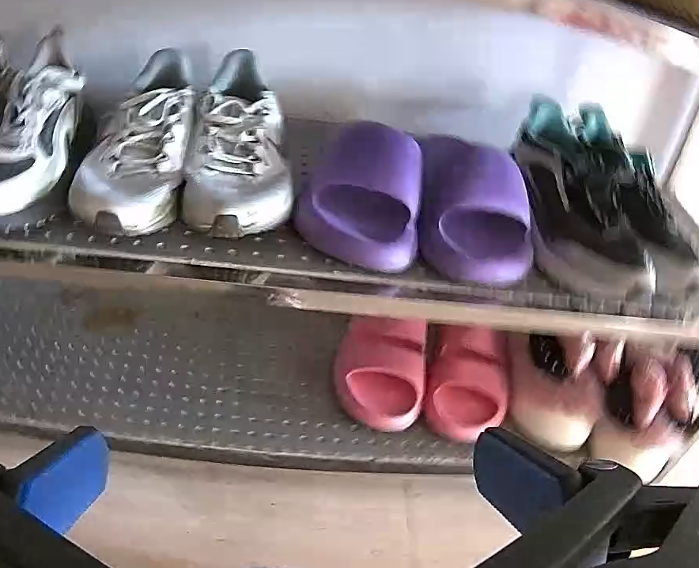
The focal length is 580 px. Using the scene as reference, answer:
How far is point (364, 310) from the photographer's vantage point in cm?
53.0

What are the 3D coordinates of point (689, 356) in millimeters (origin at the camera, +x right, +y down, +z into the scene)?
(506, 106, 771)

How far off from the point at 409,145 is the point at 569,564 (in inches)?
21.10

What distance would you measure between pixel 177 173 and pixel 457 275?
0.274m

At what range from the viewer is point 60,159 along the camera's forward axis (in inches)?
19.24

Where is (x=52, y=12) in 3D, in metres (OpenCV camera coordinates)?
(-0.365, -0.344, 0.619)

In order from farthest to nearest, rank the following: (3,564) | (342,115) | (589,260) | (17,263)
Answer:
1. (342,115)
2. (589,260)
3. (17,263)
4. (3,564)

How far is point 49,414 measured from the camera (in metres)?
0.616

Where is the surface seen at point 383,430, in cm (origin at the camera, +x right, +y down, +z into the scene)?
(4.3, 17.6, 70.1)

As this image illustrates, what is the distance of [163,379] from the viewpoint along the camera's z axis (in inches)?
27.29

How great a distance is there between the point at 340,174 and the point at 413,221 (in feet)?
0.258

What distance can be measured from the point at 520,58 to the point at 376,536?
649 millimetres

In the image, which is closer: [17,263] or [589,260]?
[17,263]

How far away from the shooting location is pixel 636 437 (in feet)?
2.423

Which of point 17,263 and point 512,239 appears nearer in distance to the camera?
point 17,263

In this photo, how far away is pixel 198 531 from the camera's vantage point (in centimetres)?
59.4

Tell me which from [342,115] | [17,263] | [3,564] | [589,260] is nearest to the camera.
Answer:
[3,564]

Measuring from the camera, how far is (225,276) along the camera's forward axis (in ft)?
1.627

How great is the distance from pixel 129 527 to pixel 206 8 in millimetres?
618

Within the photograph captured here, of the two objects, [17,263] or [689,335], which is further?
[689,335]

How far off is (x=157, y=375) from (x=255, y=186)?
30.9 cm

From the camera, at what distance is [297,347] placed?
30.64 inches

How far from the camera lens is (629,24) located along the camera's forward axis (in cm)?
42.0
